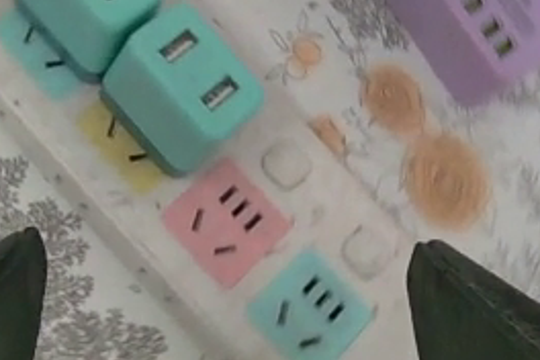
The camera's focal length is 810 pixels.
<question>Measured horizontally, which side edge of the photo is a longer distance from the teal plug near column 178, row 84: left or right?</question>
<answer>right</answer>
<question>Is the teal plug neither left of the centre nor in the exact middle of the photo?</question>
<answer>no</answer>
